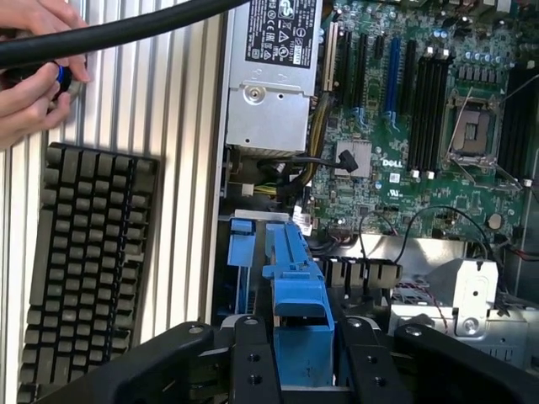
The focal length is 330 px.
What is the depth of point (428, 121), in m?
0.422
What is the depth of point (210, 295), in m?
0.262
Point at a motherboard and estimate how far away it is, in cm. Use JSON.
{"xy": [425, 73], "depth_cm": 41.5}
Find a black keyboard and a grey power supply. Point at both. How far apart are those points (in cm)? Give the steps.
Black keyboard: at (90, 260), depth ≈ 38.9 cm
Grey power supply: at (275, 33), depth ≈ 25.1 cm
Difference across the image ≈ 29.2 cm
Depth difference = 38.9 − 25.1 = 13.8 cm
Straight-line distance = √(difference across the image² + depth difference²) = √(29.2² + 13.8²) = 32.3 cm
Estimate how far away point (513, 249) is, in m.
0.424
